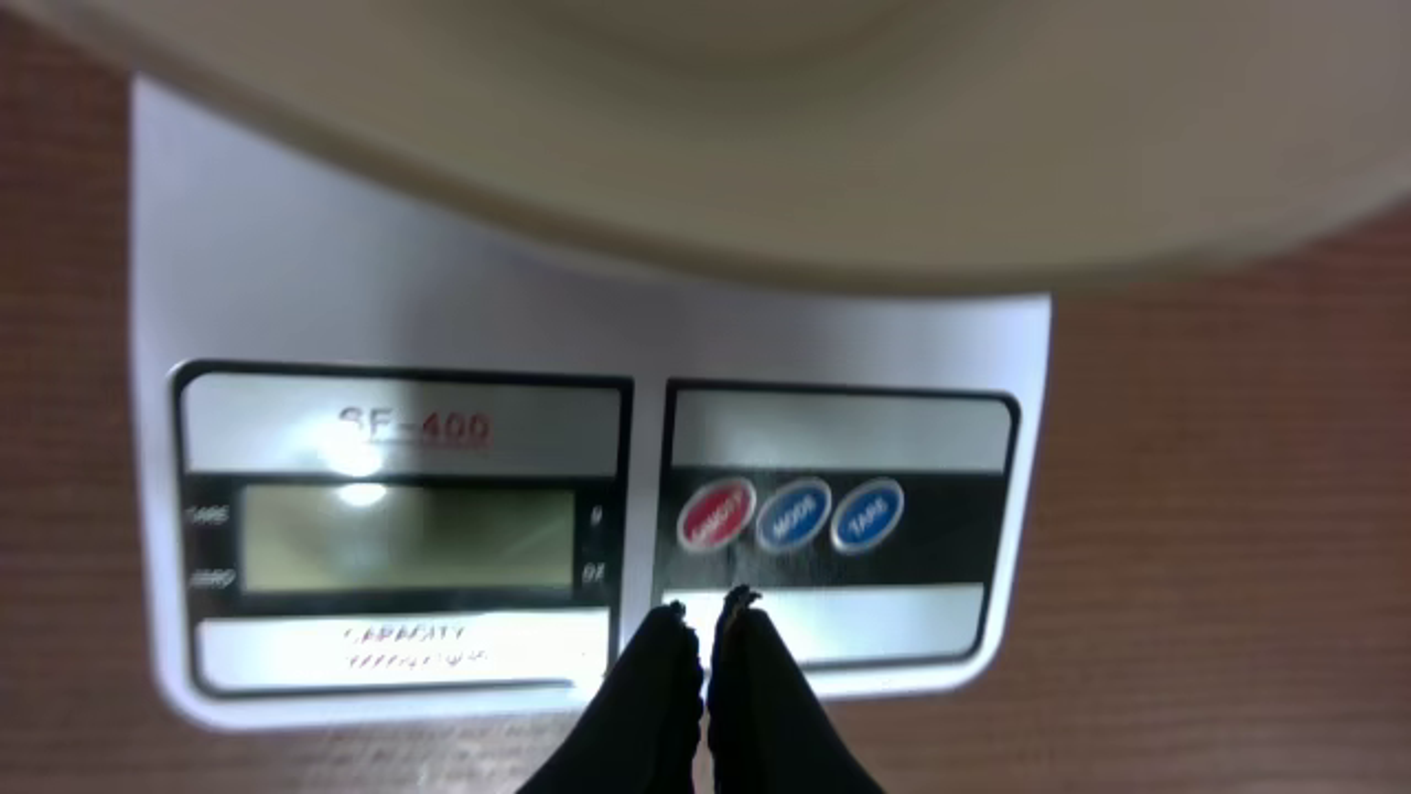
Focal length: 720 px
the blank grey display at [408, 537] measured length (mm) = 50
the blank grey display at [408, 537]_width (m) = 0.017
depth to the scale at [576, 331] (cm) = 11.5
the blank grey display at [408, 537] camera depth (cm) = 11.6
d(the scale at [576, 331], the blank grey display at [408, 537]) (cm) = 4.3
